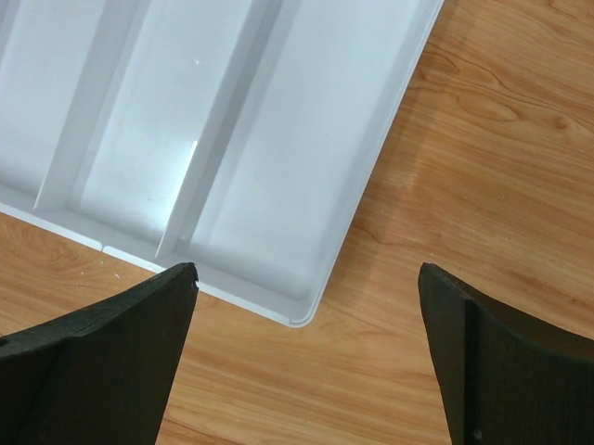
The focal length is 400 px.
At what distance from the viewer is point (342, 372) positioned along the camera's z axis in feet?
0.953

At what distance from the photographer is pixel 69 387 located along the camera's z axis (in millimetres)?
78

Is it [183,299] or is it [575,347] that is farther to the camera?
[183,299]

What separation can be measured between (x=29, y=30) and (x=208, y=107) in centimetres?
12.9

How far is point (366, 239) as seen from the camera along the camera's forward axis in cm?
28.0

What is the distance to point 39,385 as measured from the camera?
0.070 m

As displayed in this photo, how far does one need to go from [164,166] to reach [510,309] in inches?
9.53

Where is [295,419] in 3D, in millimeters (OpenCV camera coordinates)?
(0, 146, 296)

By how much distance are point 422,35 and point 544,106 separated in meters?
0.108

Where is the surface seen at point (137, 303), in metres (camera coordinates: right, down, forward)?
(-0.041, 0.021, 0.105)

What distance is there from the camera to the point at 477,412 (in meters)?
0.092

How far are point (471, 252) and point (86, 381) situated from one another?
255mm

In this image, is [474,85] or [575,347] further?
[474,85]

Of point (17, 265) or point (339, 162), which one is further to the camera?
point (17, 265)

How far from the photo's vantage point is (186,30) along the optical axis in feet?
0.886

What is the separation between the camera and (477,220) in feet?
0.899

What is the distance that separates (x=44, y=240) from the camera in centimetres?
29.2

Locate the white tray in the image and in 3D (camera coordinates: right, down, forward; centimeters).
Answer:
(164, 120), at (-8.9, -6.9, 27.7)
